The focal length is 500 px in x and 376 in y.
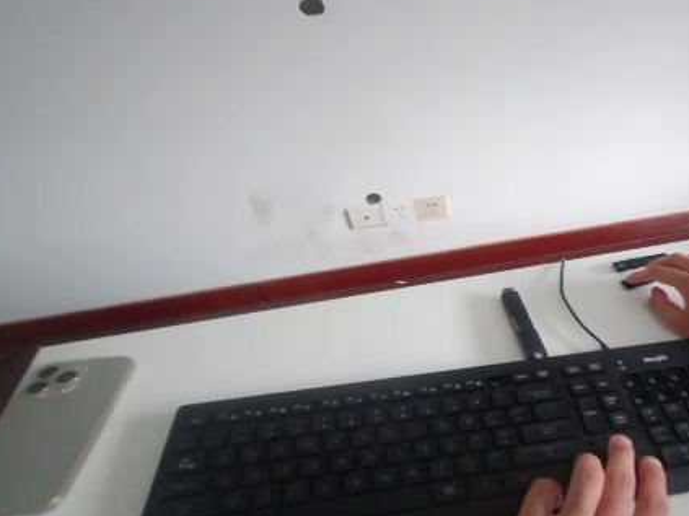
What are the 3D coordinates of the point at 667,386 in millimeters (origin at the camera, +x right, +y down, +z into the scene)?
(247, 134, 338)

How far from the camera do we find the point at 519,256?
1562mm

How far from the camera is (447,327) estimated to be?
0.475 meters

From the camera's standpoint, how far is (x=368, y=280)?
175.2cm

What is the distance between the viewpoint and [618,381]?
13.92 inches

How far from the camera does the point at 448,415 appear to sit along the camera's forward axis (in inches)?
14.51

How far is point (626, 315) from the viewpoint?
0.421 m

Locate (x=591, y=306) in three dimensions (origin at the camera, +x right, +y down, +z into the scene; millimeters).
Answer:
(233, 62, 440)

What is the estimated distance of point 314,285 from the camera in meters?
1.737

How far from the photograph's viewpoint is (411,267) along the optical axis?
1.706 meters

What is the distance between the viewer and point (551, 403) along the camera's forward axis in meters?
0.352

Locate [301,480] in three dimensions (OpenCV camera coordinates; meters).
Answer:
(-0.027, 0.200, 0.362)
